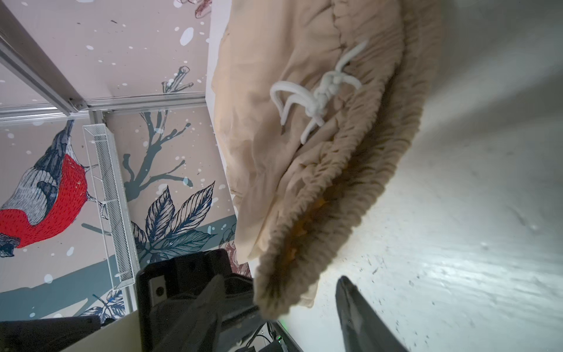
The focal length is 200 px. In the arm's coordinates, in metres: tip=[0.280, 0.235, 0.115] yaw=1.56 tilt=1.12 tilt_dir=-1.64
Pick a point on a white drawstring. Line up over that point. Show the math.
White drawstring: at (313, 100)
Where the gripper would land: (410, 224)
Offset right in the image ≈ -0.056 m
Offset up in the image ≈ 0.072 m
Image right, in the arm's axes = (cos(yaw), sin(yaw)) = (cos(1.56), sin(1.56)) = (0.011, 1.000)
Image up, in the arm's axes = (-sin(yaw), cos(yaw)) = (-1.000, 0.011)
Move = offset right * image right + offset up * image up = -0.056 * (0.011, 1.000) + 0.072 * (-1.000, 0.011) = (-0.073, -0.055) m
Goal = tip + move = (0.280, 0.235) + (-0.073, -0.055) = (0.207, 0.180) m
Length of the move = sqrt((-0.073)^2 + (-0.055)^2) = 0.091 m
Lined up before the move (within 0.02 m)? 0.091 >= 0.02, so no
